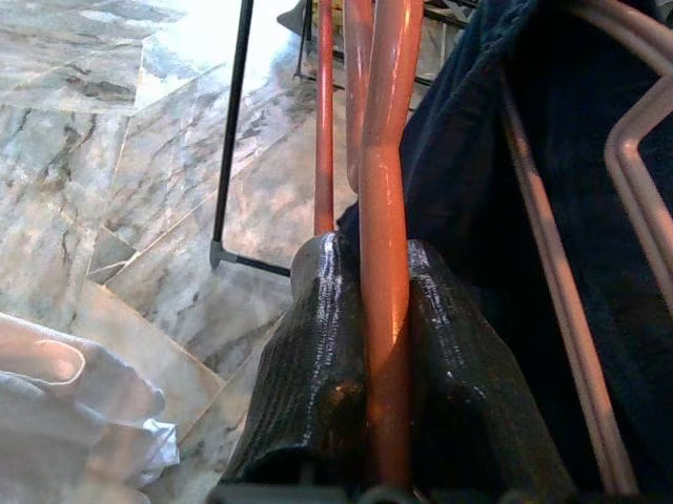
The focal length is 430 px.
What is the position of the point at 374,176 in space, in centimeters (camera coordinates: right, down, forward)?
(0.7, -1.3, 7.8)

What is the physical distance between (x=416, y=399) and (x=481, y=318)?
0.016 m

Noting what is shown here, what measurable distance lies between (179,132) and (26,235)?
394mm

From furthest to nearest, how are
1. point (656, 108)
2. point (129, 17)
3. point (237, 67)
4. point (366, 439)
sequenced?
point (129, 17) > point (237, 67) > point (656, 108) > point (366, 439)

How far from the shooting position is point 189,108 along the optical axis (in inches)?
42.48

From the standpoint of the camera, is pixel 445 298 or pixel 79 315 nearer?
pixel 445 298

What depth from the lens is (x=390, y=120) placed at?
0.258 feet

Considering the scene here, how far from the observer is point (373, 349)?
67mm

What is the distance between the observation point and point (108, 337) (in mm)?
764

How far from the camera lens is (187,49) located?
1189mm

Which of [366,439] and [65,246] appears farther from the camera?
[65,246]

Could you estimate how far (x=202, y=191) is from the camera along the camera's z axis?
96.0 cm

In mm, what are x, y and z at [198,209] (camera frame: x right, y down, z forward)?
(-302, -85, 936)

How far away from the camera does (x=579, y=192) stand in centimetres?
16.9

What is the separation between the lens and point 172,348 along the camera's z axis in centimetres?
77.6

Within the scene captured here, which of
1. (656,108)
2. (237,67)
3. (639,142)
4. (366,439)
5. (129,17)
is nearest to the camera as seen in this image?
(366,439)

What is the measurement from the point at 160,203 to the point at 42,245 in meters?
0.231

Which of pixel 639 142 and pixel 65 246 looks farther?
pixel 65 246

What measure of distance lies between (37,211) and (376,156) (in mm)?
995

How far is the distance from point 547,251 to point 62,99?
117.6 cm

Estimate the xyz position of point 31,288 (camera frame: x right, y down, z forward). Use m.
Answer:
(-0.559, 0.073, 0.783)

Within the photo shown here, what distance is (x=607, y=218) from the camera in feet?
0.530

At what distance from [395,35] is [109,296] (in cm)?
85.8
